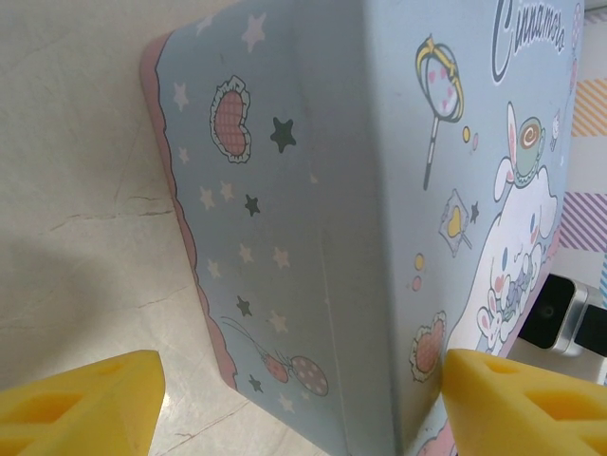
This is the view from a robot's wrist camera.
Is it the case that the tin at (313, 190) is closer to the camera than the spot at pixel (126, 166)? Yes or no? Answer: Yes.
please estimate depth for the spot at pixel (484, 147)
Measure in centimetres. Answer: ~8.8 cm.
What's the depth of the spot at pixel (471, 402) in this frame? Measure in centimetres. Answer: ~7.9 cm.
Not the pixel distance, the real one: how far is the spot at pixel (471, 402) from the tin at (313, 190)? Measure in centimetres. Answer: ~5.7 cm.
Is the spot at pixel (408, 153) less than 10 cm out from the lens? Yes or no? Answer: Yes.
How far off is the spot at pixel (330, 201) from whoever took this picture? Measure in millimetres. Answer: ~66 mm.
